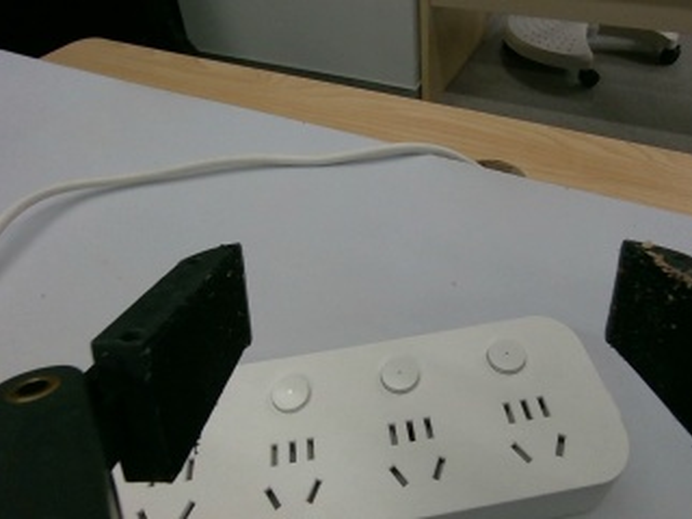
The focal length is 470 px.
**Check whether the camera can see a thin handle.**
No

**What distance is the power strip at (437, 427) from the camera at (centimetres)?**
16.4

